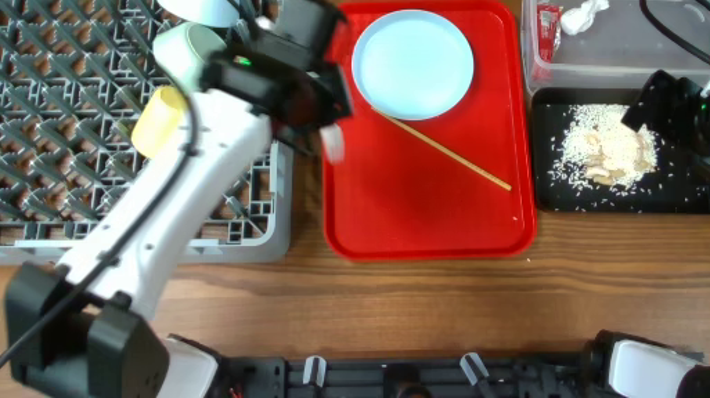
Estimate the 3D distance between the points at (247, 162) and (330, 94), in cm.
19.9
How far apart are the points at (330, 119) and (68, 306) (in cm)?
32.4
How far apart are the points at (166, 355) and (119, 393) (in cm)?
5.1
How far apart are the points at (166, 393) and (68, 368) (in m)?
0.157
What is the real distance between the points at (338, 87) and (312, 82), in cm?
5.2
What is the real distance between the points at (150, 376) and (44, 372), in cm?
6.8
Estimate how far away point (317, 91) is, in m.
0.648
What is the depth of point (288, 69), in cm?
51.9
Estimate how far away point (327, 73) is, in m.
0.691
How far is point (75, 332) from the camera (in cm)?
44.9
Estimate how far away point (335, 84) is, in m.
0.690
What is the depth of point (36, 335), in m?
0.411
